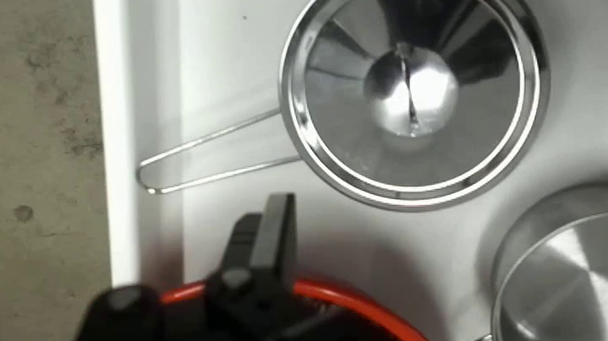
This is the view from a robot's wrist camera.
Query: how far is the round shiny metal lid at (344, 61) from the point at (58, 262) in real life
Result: About 116.1 centimeters.
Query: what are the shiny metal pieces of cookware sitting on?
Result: a white surface
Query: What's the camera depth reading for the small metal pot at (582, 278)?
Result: About 26.3 centimeters.
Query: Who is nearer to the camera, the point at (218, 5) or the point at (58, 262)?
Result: The point at (218, 5).
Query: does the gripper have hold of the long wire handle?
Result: No, the wire handle is clear of the gripper and nothing is gripping it.
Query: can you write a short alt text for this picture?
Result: A robot gripper hovers over shiny metal cookware and a red-rimmed item on a white surface.
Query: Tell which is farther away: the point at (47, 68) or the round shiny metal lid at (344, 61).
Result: The point at (47, 68).
